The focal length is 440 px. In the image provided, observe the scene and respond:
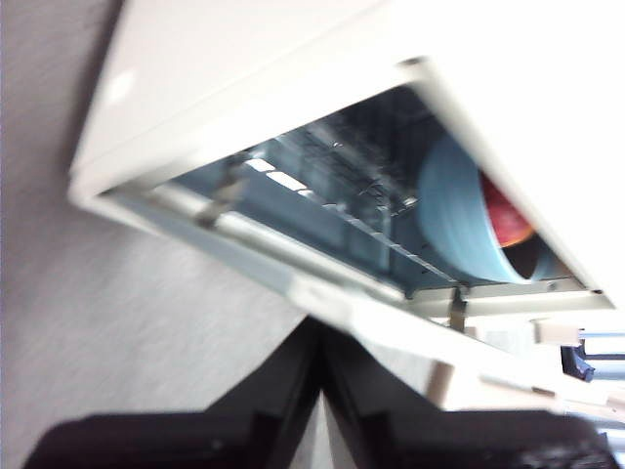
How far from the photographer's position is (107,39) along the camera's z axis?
0.264 metres

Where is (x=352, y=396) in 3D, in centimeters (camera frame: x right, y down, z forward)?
(0.6, 3.0, 8.3)

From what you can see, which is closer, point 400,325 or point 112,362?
point 400,325

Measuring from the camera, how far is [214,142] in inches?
6.14

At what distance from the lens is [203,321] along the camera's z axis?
0.288 metres

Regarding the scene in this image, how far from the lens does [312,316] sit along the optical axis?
12.0cm

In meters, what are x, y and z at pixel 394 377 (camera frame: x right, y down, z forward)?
(0.015, 0.029, 0.090)

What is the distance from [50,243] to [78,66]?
10.1cm

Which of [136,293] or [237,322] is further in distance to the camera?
[237,322]

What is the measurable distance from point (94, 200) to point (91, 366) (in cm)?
8.8

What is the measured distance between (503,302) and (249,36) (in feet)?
0.927

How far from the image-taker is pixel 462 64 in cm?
11.9

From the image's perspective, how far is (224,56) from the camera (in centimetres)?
14.8

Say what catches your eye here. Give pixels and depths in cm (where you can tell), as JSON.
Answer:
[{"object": "apple", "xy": [508, 218]}, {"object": "blue bowl", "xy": [459, 220], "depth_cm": 25.7}, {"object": "wire rack", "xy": [361, 209]}]

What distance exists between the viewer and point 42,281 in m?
0.221

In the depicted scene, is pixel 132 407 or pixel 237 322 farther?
pixel 237 322

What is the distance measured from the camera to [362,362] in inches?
3.81
